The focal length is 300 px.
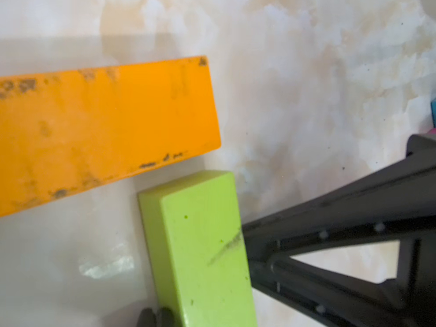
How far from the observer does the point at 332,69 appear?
0.557 ft

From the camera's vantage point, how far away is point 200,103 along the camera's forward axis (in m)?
0.092

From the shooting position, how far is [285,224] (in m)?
0.103

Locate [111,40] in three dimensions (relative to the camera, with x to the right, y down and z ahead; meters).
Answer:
(-0.033, -0.036, 0.087)

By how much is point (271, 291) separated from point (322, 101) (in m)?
0.096

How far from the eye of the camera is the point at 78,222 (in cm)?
8.0

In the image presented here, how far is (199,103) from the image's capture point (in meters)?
0.092

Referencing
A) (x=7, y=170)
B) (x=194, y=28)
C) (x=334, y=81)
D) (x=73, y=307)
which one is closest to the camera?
(x=7, y=170)

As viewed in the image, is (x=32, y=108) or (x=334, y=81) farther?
(x=334, y=81)

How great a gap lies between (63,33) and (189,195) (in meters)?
0.057

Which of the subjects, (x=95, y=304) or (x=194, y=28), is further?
(x=194, y=28)

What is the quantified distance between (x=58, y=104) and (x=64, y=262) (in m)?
0.042

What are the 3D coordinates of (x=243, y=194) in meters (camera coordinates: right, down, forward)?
(0.009, 0.012, 0.126)

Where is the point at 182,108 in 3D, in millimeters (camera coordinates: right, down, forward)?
(-11, -15, 88)

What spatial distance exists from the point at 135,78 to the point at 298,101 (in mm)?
94

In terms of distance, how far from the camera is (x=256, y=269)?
107 mm

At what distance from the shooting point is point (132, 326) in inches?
3.64

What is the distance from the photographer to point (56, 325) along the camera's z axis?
76mm

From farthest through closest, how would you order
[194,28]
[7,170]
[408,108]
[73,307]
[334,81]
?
[408,108]
[334,81]
[194,28]
[73,307]
[7,170]

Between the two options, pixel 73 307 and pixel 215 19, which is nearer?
pixel 73 307

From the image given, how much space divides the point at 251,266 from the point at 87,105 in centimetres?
7.4

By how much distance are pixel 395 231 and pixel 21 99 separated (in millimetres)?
105

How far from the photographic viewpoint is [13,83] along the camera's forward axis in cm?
5.7
